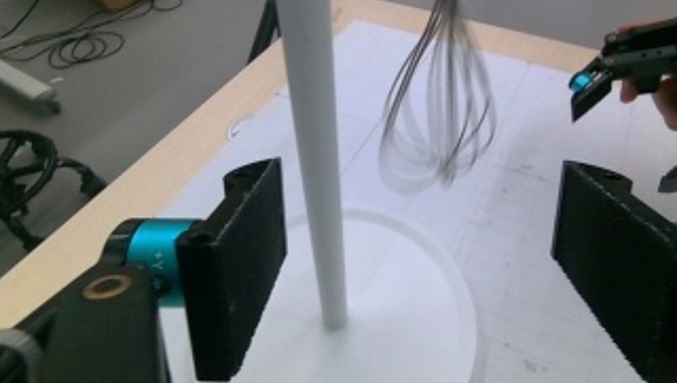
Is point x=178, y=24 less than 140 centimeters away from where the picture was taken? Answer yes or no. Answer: No.
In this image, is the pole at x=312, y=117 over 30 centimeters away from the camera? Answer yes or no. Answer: No.
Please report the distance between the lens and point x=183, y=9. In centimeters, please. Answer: Roughly 190.4 centimeters.
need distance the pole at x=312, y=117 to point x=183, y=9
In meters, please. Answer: Roughly 1.962 meters.
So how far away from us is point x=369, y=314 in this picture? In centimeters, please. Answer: Roughly 34.7 centimeters.
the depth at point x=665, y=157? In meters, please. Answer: Roughly 0.444 meters.
